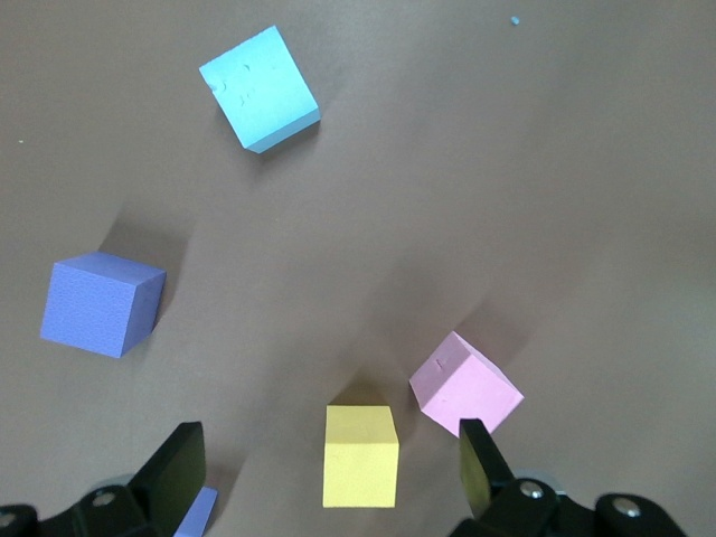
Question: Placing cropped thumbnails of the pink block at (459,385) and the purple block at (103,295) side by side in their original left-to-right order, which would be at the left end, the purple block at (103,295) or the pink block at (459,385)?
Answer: the purple block

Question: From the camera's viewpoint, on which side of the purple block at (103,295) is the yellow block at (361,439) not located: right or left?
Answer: left

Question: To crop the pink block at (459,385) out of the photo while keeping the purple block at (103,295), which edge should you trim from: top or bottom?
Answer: bottom

